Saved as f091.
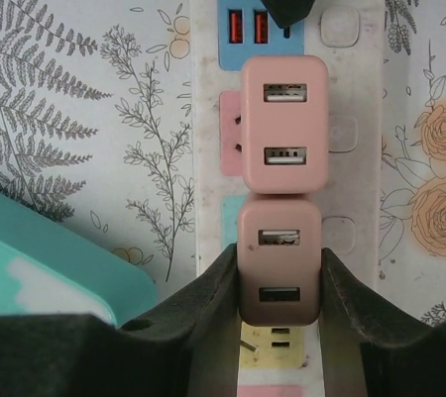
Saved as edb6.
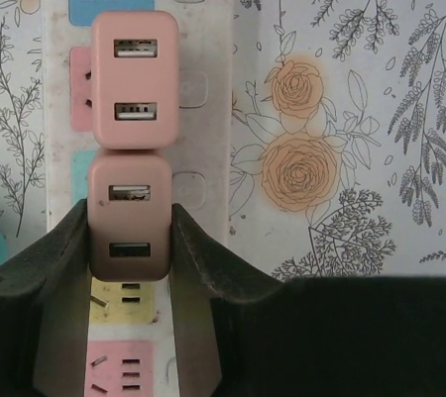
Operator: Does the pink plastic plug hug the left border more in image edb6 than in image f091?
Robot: Yes.
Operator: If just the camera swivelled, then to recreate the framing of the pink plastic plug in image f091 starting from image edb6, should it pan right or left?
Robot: Left.
